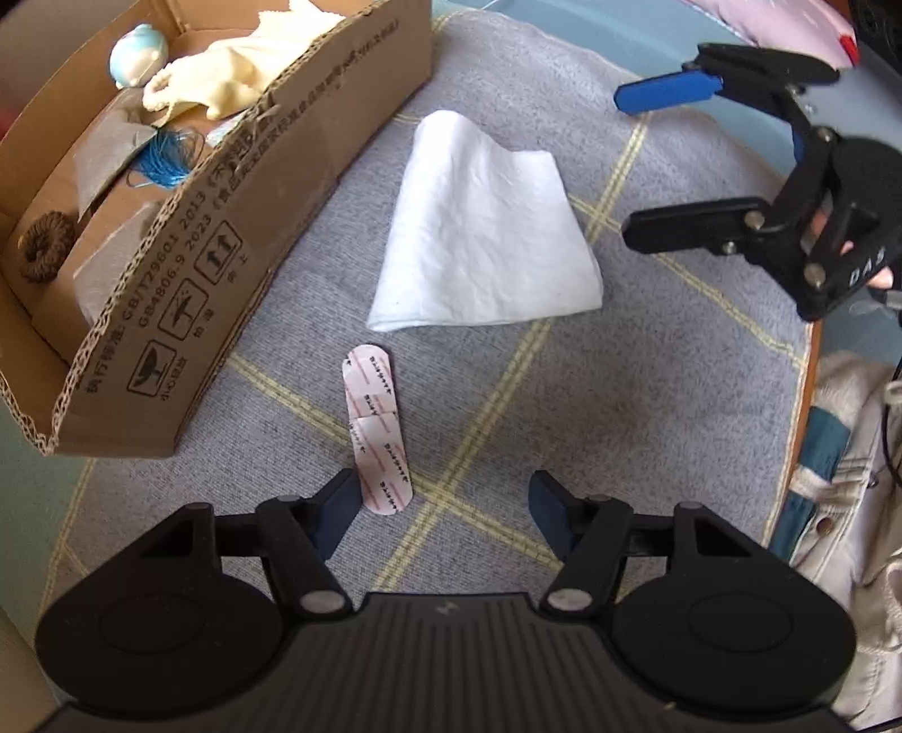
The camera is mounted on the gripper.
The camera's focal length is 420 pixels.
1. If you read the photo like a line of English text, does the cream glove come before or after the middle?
before
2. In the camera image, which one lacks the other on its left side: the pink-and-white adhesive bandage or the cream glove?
the cream glove
